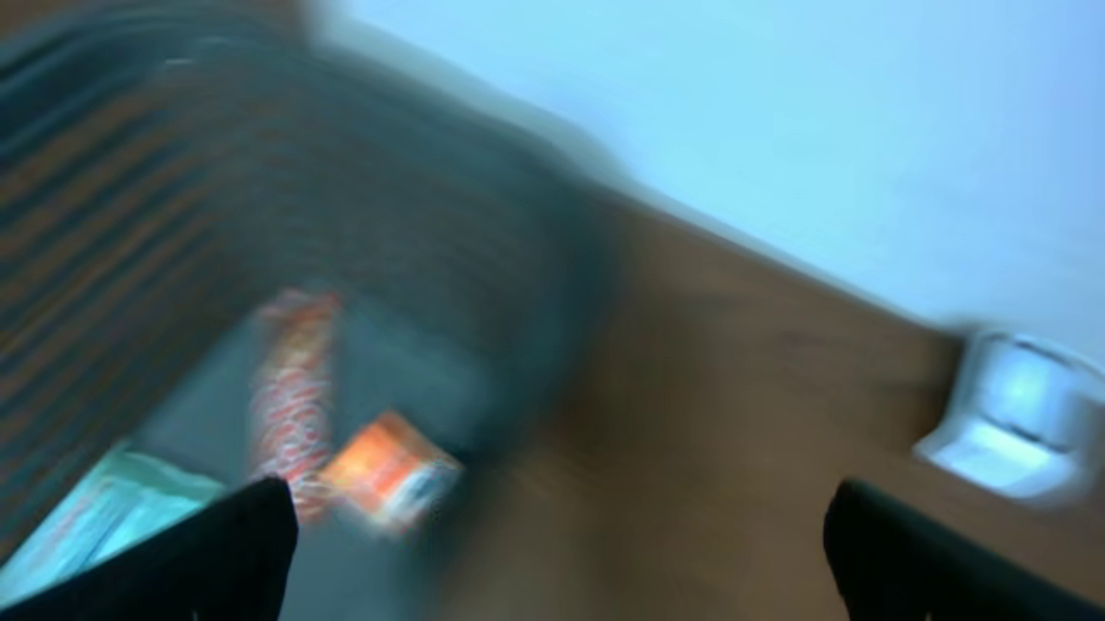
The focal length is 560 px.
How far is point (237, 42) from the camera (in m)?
0.29
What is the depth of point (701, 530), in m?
0.47
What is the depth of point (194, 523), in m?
0.07
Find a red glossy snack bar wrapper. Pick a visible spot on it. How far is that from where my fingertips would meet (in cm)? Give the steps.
Where the fingertips would meet: at (551, 509), depth ~ 9.5 cm
Red glossy snack bar wrapper: at (294, 385), depth ~ 44.7 cm
Forward = object depth - fingertip depth = 44.7 - 9.5 = 35.2 cm
Right of the fingertips ~ -20.9 cm
Down from the fingertips ~ 2.6 cm
Total distance = sqrt(forward**2 + right**2 + down**2) = sqrt(35.2**2 + (-20.9)**2 + 2.6**2) = 41.0 cm
